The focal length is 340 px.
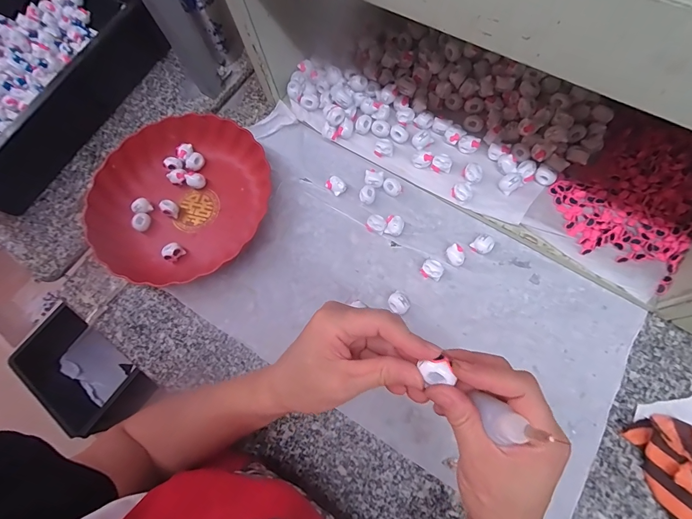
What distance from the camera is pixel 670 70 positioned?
0.194 metres

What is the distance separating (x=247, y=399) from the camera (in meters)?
0.263

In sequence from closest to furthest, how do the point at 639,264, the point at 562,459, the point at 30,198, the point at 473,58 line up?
the point at 562,459 → the point at 639,264 → the point at 473,58 → the point at 30,198

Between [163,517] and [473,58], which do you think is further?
[473,58]

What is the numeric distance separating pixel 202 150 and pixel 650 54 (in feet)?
1.651

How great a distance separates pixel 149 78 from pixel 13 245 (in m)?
0.331

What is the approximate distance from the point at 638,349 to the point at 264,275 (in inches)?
17.63

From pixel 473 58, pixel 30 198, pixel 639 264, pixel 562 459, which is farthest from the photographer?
pixel 30 198

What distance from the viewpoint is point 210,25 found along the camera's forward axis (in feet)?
1.668

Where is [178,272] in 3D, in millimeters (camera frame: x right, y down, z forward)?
(-232, 19, 477)

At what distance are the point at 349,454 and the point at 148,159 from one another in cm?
48.1

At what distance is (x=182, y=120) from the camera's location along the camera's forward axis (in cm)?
49.7

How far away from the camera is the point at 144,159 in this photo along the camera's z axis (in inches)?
19.79

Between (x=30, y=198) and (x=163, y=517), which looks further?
(x=30, y=198)

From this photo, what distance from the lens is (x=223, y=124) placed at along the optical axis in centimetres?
48.7

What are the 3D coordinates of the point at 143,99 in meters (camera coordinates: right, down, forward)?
(-0.332, -0.262, 0.567)

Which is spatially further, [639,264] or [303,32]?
[303,32]

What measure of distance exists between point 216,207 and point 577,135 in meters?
0.488

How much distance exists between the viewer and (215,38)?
526 millimetres

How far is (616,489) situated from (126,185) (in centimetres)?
69.0

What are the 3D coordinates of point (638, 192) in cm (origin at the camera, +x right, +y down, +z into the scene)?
(35.1, -8.0, 41.4)

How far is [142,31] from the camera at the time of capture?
53.9 cm

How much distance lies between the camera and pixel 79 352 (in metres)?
1.215
